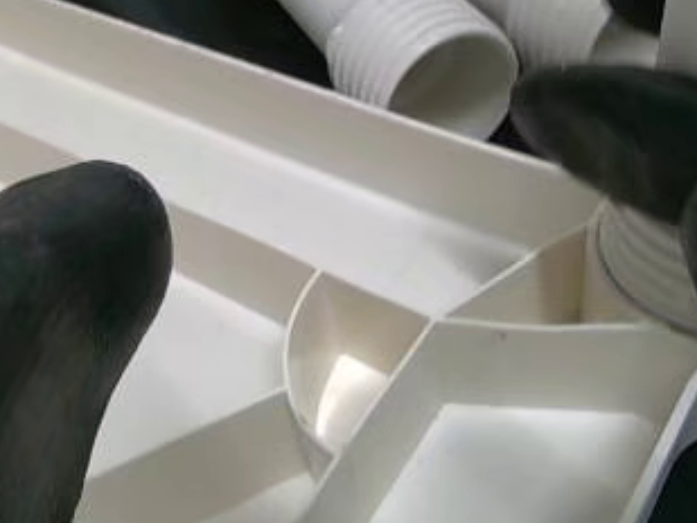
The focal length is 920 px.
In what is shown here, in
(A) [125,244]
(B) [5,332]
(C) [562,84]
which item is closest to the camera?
(B) [5,332]

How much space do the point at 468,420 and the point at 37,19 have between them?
0.180 m

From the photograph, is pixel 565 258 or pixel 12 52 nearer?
pixel 565 258

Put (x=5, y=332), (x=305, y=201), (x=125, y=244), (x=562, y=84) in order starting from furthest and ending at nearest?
(x=305, y=201), (x=562, y=84), (x=125, y=244), (x=5, y=332)

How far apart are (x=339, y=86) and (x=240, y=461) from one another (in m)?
0.111

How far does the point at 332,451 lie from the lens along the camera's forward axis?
0.604 feet

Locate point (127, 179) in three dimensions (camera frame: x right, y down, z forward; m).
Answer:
(-0.023, -0.009, 0.096)

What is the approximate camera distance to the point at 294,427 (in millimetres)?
189

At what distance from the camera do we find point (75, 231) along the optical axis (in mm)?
83

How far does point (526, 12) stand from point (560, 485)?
0.128 meters

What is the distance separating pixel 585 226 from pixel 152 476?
0.102m

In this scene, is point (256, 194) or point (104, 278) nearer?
point (104, 278)

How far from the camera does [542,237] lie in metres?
0.212

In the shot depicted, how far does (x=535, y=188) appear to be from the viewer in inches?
8.06

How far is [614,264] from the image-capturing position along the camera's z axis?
185 mm

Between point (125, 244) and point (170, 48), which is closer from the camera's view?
point (125, 244)

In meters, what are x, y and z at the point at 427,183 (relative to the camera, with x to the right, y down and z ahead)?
(0.019, -0.019, 0.222)

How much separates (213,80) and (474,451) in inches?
4.71

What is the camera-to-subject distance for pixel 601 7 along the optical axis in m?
0.229

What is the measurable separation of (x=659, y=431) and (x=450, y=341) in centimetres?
4.4

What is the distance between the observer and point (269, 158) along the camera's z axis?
0.247 m

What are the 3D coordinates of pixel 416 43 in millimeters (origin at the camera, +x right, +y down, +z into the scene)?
(18, -57, 235)

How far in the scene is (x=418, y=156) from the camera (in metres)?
0.219
